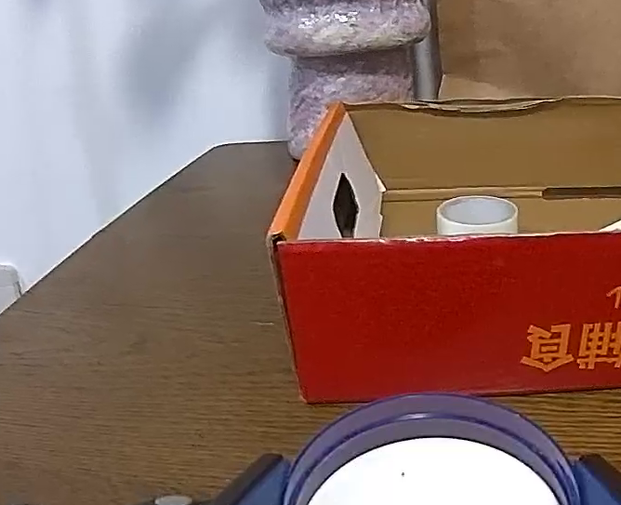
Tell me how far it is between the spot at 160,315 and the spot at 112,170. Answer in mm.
Approx. 447 mm

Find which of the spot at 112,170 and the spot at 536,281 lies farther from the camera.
The spot at 112,170

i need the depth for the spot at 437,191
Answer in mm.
Approx. 456 mm

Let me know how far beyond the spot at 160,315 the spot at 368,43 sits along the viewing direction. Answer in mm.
Approx. 138 mm

